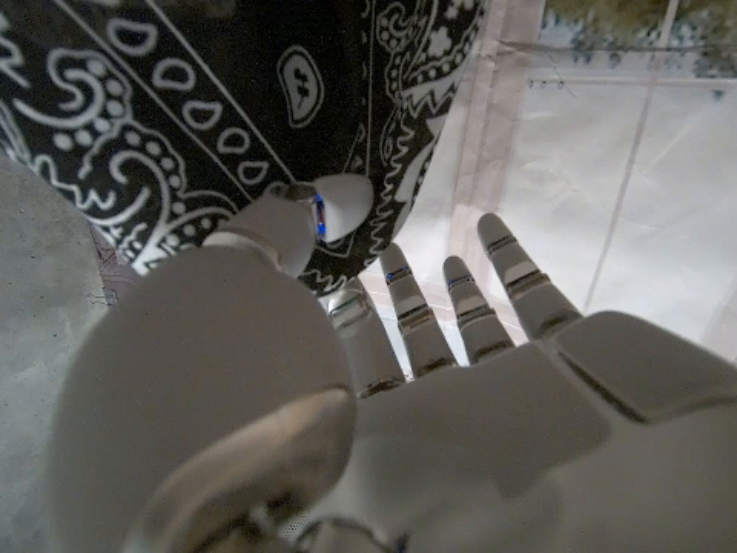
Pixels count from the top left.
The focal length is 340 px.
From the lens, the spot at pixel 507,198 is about 25.2 centimetres away.
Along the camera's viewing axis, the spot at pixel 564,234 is 24.0 centimetres out.
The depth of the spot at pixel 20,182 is 69.2 centimetres.
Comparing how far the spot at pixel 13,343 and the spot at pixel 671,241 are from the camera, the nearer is the spot at pixel 671,241.
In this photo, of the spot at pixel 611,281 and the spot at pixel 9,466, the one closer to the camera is the spot at pixel 611,281.
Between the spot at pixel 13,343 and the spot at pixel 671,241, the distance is 104.5 centimetres.
